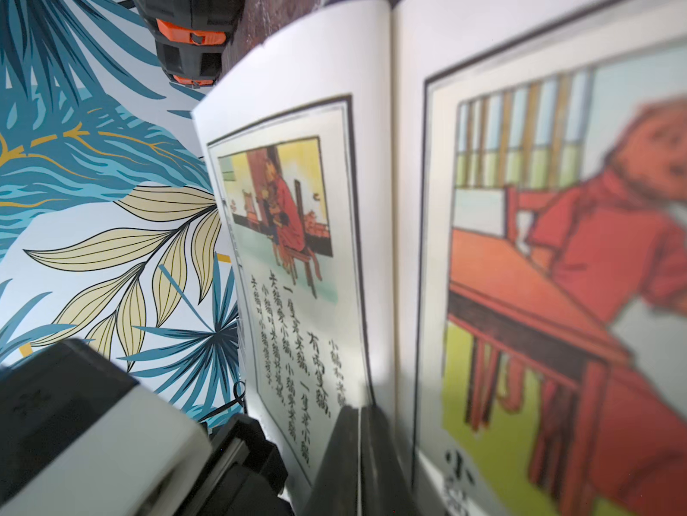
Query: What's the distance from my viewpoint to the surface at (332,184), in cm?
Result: 8.6
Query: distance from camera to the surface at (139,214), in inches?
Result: 23.9
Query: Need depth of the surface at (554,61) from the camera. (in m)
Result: 0.043
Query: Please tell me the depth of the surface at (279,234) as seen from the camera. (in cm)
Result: 12.0
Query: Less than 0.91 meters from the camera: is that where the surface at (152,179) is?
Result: yep
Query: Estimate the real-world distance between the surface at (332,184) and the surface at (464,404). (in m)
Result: 0.064
